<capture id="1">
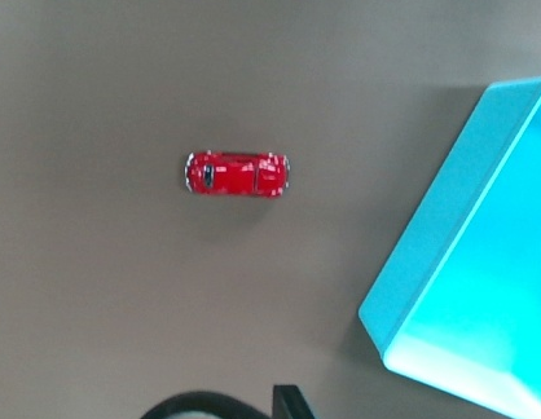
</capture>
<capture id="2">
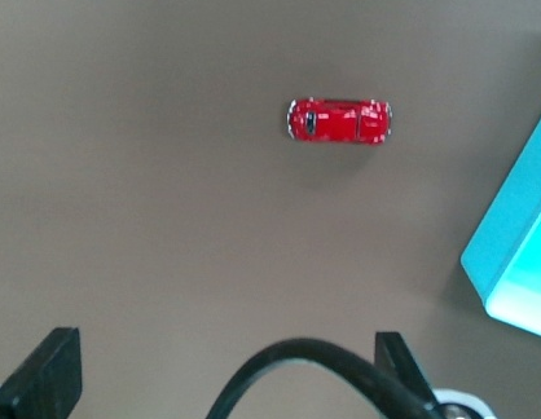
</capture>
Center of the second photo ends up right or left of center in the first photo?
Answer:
left
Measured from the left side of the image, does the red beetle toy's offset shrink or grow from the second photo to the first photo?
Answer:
shrink
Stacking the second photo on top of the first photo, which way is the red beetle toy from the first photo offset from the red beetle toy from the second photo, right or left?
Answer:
left
